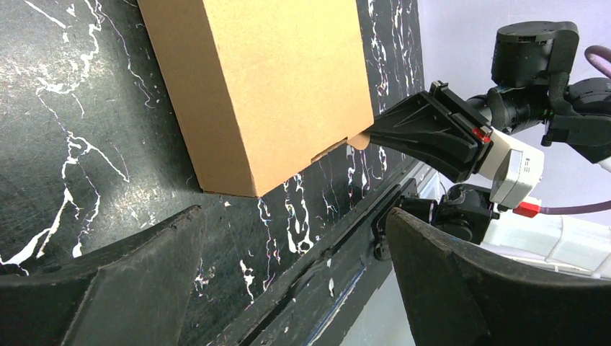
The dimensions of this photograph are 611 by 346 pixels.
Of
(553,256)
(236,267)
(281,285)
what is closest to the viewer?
(236,267)

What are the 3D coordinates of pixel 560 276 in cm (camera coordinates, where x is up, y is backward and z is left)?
(-2.1, -6.5, -5.5)

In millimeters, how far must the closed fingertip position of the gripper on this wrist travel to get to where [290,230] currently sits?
177

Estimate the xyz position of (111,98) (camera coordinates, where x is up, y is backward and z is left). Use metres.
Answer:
(0.046, -0.183, 0.112)

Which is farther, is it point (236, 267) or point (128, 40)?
point (236, 267)

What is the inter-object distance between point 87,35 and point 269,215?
7.54 inches

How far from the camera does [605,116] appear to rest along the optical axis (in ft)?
1.002

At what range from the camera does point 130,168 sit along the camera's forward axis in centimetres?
19.2

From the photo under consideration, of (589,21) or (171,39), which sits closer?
(171,39)

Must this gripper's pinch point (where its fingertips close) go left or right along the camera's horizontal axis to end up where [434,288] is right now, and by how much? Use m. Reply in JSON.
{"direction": "right", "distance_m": 0.044}

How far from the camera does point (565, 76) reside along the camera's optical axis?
31.9 centimetres

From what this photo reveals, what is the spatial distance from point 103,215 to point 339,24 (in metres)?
0.230

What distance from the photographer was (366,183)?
0.464 m

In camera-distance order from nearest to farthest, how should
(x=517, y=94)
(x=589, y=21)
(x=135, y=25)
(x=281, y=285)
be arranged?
1. (x=135, y=25)
2. (x=281, y=285)
3. (x=517, y=94)
4. (x=589, y=21)

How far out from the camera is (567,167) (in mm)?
628

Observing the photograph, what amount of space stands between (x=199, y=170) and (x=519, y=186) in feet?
0.907

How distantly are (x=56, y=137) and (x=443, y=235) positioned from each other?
19.0 cm

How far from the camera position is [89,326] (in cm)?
6.7

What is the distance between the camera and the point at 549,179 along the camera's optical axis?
0.654m

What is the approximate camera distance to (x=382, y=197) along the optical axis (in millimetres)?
517

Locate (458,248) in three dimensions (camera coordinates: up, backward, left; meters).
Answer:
(-0.021, -0.091, -0.047)

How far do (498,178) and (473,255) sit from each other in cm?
26.1

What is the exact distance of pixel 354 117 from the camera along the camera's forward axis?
11.53 inches

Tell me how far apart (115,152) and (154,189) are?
0.112ft

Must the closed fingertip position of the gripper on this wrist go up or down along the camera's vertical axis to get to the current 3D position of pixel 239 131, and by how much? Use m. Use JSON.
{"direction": "up", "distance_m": 0.045}

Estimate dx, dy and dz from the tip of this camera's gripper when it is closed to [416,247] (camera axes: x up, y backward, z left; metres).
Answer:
(-0.008, 0.038, -0.044)

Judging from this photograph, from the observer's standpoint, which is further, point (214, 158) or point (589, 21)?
point (589, 21)
